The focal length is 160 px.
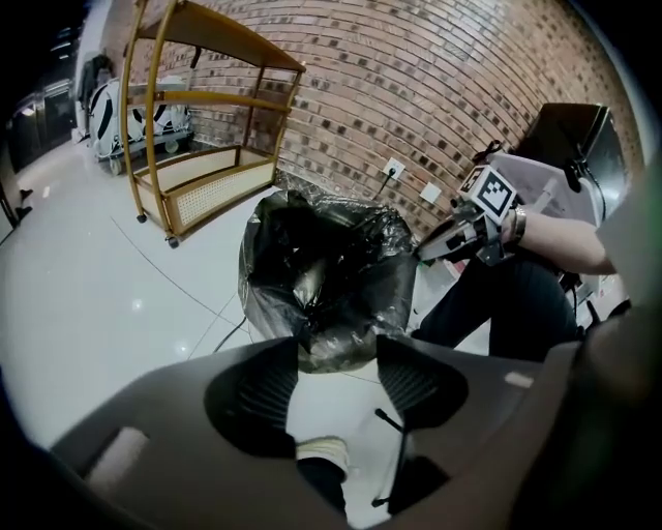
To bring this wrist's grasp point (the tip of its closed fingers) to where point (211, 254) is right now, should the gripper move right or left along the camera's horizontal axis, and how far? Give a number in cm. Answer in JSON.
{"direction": "left", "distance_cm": 42.9}

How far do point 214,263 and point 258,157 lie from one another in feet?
2.263

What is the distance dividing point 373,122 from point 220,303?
3.138 feet

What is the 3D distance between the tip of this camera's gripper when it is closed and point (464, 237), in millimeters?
238

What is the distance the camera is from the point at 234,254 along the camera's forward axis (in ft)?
1.608

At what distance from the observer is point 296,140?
71.2 cm

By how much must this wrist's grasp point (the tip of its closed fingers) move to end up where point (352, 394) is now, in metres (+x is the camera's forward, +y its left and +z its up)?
(0.235, -0.037, -0.300)

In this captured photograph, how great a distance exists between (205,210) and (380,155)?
81.6 centimetres

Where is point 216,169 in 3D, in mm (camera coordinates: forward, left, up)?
(665, 656, 519)

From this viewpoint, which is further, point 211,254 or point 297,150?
point 297,150

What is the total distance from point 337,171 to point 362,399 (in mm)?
983

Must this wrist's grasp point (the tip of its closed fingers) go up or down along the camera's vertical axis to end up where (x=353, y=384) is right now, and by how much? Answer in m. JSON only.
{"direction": "down", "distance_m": 0.281}

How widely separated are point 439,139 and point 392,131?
0.231m

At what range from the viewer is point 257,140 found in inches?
28.92

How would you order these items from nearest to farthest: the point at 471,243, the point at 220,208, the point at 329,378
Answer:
the point at 471,243 → the point at 329,378 → the point at 220,208

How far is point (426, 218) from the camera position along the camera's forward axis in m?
0.830

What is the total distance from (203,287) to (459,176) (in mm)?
1188

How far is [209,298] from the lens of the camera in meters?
0.367

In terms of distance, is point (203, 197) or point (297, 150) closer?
point (203, 197)

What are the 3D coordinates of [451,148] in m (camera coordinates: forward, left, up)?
(0.558, -0.569, 0.562)

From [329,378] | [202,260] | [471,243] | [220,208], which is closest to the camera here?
[471,243]

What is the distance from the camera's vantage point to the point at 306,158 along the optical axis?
0.773 meters

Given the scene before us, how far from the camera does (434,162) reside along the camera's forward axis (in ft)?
2.056

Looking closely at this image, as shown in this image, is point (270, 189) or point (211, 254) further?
point (270, 189)

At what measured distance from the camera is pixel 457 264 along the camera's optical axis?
0.696 m

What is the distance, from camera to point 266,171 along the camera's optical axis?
2.352 ft

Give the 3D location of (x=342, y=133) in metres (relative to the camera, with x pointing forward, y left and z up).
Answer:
(0.650, -0.037, 0.651)
